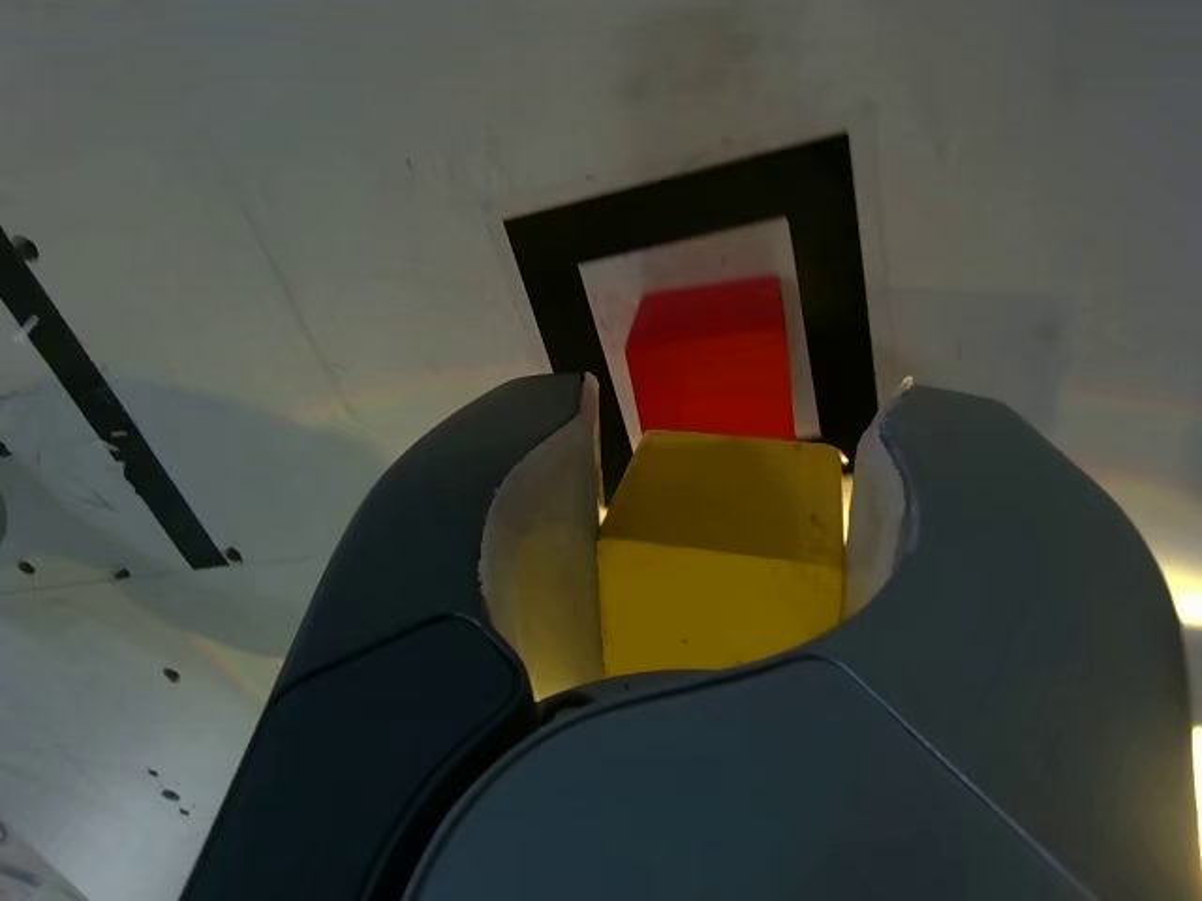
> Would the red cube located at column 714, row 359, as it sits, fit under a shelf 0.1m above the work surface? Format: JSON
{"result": true}
